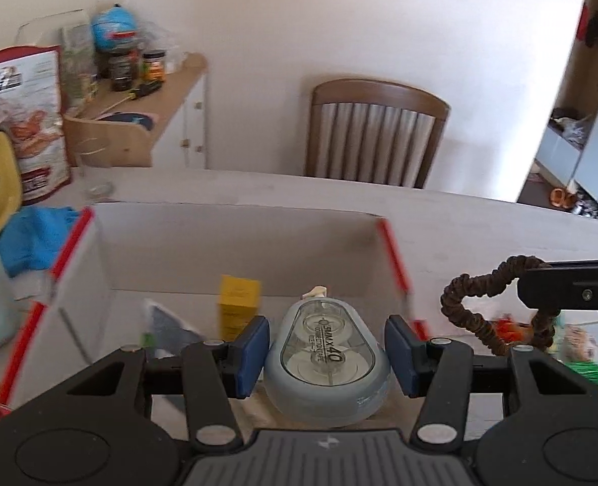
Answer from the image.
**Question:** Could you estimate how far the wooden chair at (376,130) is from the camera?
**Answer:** Approximately 116.3 cm.

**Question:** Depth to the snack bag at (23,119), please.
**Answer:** The snack bag at (23,119) sits about 40.4 cm away.

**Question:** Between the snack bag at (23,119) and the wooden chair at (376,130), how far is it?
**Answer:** That's roughly 100.9 cm.

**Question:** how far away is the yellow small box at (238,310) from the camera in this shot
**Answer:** The yellow small box at (238,310) sits about 29.5 cm away.

